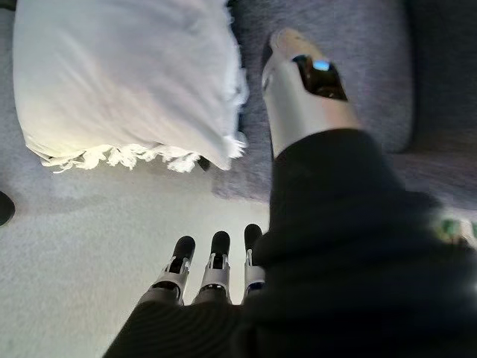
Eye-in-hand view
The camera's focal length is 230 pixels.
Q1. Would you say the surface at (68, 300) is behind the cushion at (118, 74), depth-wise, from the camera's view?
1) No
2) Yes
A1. 2

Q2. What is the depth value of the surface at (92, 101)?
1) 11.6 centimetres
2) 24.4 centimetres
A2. 2

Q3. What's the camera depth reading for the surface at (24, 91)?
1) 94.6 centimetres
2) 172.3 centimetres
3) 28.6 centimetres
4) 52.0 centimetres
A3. 3

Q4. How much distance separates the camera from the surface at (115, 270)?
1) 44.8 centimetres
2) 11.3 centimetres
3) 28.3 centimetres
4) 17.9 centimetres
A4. 1

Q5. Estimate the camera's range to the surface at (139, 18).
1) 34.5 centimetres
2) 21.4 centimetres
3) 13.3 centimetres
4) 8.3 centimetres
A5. 2

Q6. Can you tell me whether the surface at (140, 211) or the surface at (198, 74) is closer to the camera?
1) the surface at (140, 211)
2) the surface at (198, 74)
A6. 2

